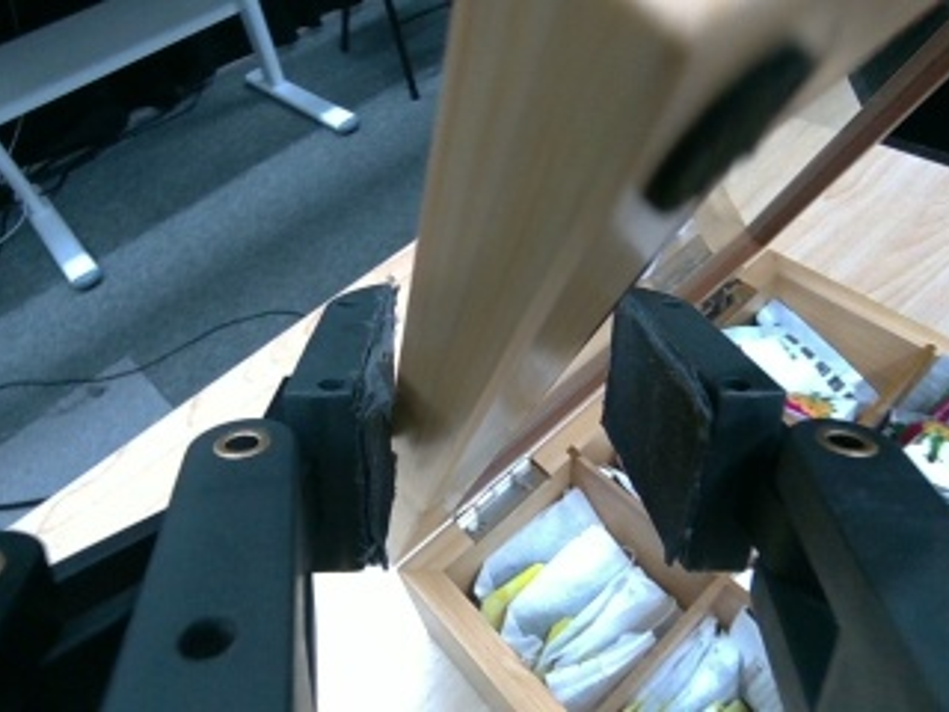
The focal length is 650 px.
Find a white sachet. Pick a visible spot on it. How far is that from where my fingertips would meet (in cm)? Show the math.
Where the fingertips would meet: pixel (517, 367), depth ≈ 11.2 cm
White sachet: pixel (591, 559), depth ≈ 24.8 cm
Ahead = object depth − fingertip depth = 24.8 − 11.2 = 13.6 cm
Right of the fingertips ≈ 4.1 cm
Down from the fingertips ≈ 7.6 cm
Total distance = √(ahead² + right² + down²) = √(13.6² + 4.1² + 7.6²) = 16.1 cm
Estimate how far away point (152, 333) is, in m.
1.38
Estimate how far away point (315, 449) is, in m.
0.08
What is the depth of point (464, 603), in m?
0.22
